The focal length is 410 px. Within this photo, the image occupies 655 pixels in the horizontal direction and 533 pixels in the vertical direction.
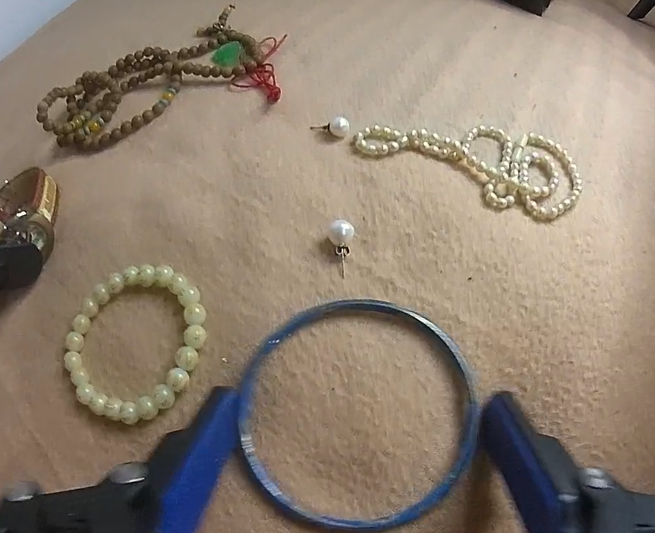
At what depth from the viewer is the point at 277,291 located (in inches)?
5.30

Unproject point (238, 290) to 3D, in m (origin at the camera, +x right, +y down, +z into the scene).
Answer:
(-0.030, 0.008, 0.136)

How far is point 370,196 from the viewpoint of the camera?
0.491ft

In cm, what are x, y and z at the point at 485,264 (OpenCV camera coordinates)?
(5.3, -0.1, 13.1)

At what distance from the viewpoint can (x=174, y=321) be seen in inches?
5.28

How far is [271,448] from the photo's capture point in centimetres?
11.0

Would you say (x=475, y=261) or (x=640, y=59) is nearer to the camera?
(x=475, y=261)

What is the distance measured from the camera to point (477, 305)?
0.407 feet

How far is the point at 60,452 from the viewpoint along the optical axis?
115mm

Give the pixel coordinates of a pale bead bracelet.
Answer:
(135,344)

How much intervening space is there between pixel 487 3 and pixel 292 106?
17.8cm

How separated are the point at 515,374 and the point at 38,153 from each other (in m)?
0.270

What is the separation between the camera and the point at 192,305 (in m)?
0.131

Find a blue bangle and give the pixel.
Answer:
(361, 421)

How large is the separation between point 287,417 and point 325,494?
2.6cm

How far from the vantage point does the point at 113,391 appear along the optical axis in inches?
4.87

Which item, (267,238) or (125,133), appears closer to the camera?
(267,238)

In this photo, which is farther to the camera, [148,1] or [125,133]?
[148,1]

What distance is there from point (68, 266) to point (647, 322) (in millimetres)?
232
